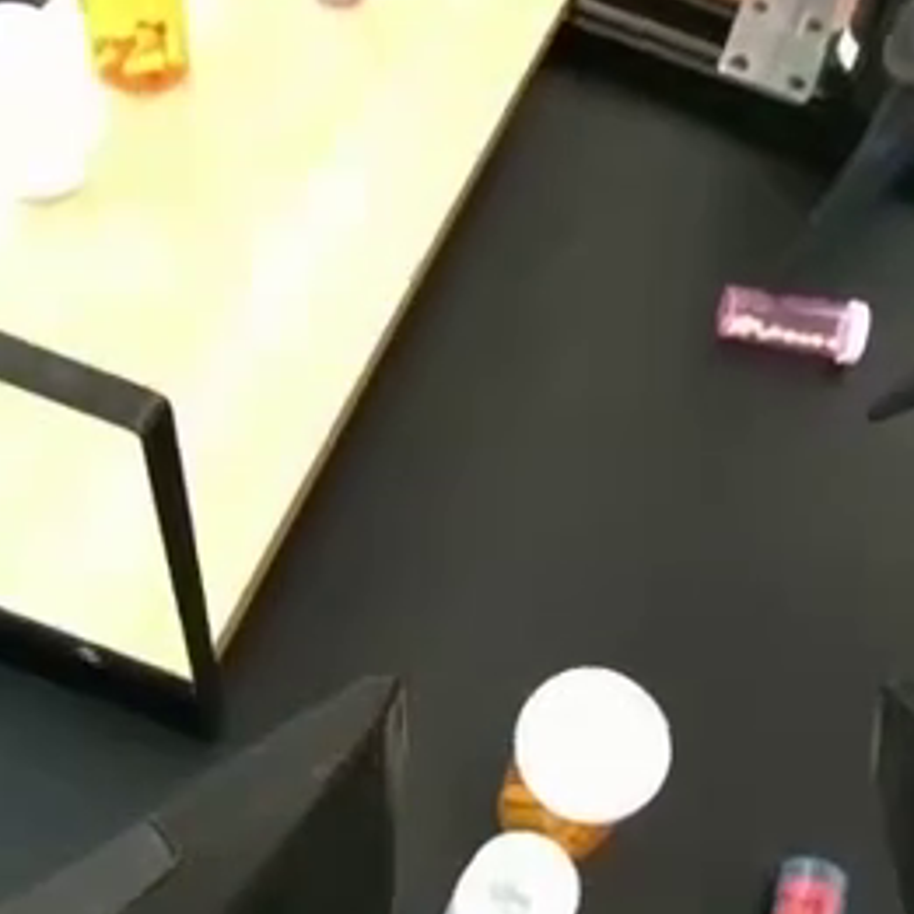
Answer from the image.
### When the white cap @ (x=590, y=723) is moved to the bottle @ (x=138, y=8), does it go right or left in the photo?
Left.

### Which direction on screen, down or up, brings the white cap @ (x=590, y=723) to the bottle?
Up.

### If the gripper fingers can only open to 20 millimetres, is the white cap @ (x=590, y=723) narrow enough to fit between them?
No.

